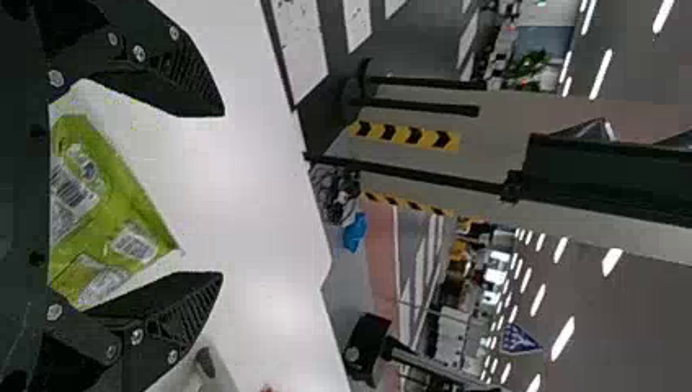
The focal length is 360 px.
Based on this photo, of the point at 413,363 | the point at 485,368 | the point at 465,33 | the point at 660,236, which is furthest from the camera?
the point at 485,368

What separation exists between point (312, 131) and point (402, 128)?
2.209 feet

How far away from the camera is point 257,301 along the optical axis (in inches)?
23.77

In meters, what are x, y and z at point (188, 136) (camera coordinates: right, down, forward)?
(-0.182, -0.067, 0.407)

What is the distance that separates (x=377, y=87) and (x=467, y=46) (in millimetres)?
5119

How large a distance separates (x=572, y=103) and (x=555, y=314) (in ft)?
19.890

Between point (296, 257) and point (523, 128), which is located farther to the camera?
point (523, 128)

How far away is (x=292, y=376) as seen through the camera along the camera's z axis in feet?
2.910

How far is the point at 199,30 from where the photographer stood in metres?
0.391

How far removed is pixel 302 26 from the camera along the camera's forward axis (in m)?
1.844

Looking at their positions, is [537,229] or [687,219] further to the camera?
[537,229]

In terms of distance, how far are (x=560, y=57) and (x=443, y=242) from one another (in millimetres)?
7812

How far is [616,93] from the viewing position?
583.0 cm

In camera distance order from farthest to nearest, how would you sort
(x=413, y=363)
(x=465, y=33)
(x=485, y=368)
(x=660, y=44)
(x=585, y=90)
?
(x=485, y=368)
(x=585, y=90)
(x=465, y=33)
(x=660, y=44)
(x=413, y=363)

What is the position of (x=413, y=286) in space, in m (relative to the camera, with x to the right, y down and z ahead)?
(1.282, 1.756, 6.725)

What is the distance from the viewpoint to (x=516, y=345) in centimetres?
450.7

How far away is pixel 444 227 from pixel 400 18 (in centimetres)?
663.2

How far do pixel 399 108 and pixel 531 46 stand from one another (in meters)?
12.747

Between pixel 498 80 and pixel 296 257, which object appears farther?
pixel 498 80

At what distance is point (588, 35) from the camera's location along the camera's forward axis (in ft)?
30.585

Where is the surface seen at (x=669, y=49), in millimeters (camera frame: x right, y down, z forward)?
(3872, -1731, 4207)

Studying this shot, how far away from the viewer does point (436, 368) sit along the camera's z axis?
3.455 metres

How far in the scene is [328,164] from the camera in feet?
5.993
